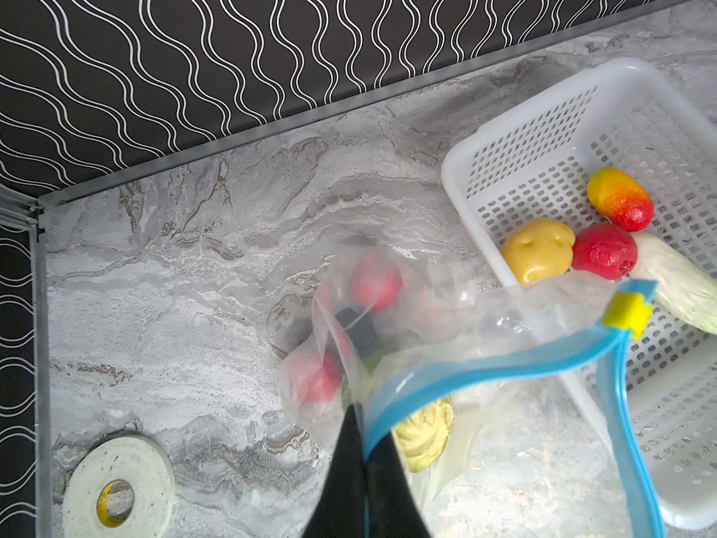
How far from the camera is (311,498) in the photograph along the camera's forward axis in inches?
13.58

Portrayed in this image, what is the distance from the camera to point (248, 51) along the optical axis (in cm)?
36.5

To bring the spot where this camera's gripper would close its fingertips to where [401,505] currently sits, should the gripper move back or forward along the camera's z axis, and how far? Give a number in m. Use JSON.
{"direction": "back", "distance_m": 0.035}

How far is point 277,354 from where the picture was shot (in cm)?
37.8

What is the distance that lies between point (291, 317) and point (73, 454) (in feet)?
0.938

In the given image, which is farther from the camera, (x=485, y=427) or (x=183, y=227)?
(x=183, y=227)

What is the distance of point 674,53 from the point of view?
41.3 centimetres

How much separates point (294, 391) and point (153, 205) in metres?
0.312

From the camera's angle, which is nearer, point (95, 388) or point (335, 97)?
point (95, 388)

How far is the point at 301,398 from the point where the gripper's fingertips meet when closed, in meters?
0.283

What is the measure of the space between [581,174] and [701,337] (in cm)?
22.0

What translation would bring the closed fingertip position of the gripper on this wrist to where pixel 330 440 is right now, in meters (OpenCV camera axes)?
(-0.035, 0.135, 0.257)

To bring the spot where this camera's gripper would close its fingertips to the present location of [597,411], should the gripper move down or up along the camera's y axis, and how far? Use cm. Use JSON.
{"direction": "down", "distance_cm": 6.4}

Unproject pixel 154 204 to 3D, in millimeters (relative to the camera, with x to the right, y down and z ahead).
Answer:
(-286, -86, 431)

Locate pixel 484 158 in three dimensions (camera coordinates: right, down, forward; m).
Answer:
(0.140, -0.115, 0.323)

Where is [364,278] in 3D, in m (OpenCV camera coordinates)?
(0.008, 0.010, 0.384)

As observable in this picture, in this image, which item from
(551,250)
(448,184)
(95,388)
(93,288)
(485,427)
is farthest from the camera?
(93,288)

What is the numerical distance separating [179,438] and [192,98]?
399 mm

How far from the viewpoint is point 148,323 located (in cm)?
39.8

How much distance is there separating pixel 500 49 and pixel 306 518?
660mm

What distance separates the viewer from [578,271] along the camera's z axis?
1.118ft

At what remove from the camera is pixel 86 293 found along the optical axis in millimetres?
413

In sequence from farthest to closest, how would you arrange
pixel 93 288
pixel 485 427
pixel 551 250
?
pixel 93 288
pixel 485 427
pixel 551 250

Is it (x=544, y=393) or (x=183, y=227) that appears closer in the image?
(x=544, y=393)

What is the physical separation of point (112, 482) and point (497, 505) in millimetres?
424

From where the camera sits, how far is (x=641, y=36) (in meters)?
0.424

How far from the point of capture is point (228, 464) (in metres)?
0.358
